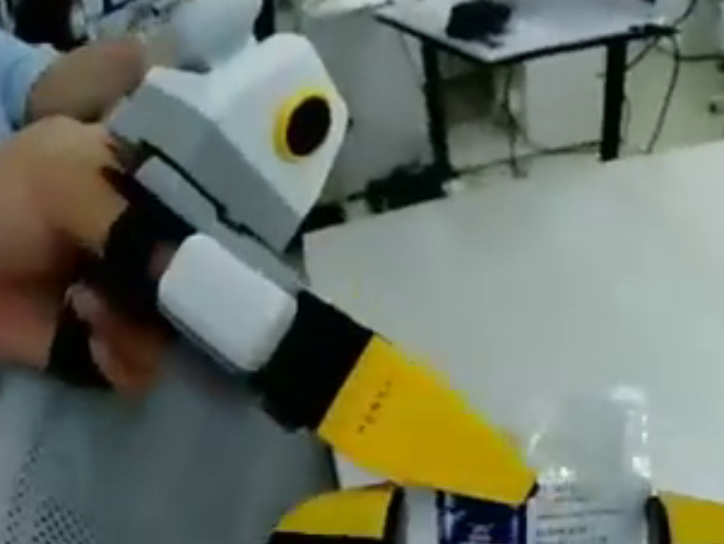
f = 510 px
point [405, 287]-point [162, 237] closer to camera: point [162, 237]
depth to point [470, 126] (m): 2.118
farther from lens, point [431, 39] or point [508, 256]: point [431, 39]
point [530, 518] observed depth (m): 0.109
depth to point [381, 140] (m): 1.811
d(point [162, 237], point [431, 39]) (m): 0.506
